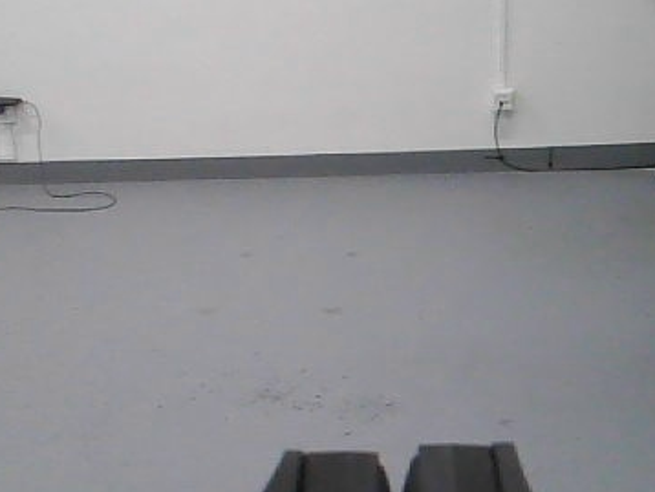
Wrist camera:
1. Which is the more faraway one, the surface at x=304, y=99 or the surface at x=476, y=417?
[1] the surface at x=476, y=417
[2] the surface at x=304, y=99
2
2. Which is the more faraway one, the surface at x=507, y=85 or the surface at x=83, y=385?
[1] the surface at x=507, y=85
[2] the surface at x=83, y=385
1
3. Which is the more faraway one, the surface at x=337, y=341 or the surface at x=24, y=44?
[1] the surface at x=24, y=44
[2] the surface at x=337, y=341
1
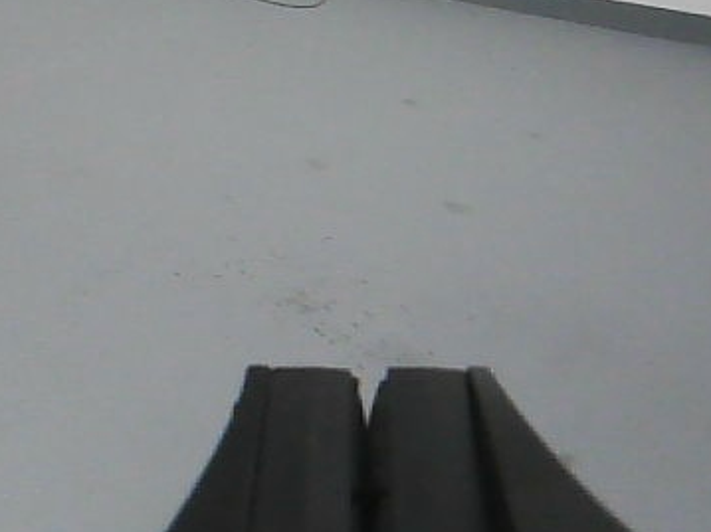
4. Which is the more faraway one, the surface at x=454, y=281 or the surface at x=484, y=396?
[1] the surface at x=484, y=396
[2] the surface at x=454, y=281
2
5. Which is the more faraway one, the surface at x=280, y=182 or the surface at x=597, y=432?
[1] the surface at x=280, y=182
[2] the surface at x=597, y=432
1
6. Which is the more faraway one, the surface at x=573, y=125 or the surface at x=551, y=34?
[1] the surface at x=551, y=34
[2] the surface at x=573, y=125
1
